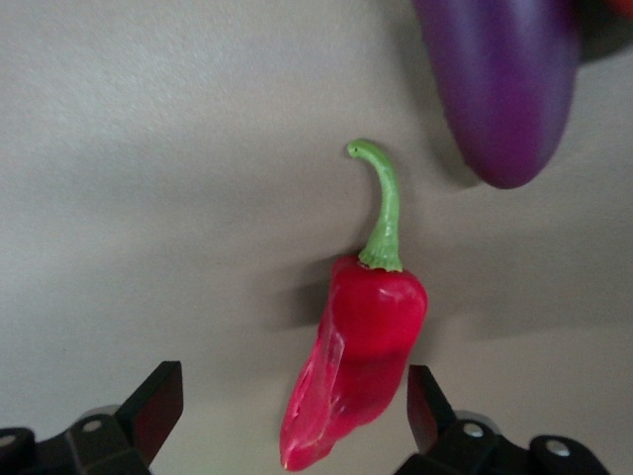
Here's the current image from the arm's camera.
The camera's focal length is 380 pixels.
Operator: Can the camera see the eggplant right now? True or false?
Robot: True
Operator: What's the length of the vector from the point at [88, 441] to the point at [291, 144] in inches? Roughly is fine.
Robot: Around 5 in
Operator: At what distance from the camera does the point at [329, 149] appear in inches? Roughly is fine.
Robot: Around 6 in
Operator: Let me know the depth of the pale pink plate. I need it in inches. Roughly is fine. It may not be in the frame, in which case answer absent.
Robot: absent
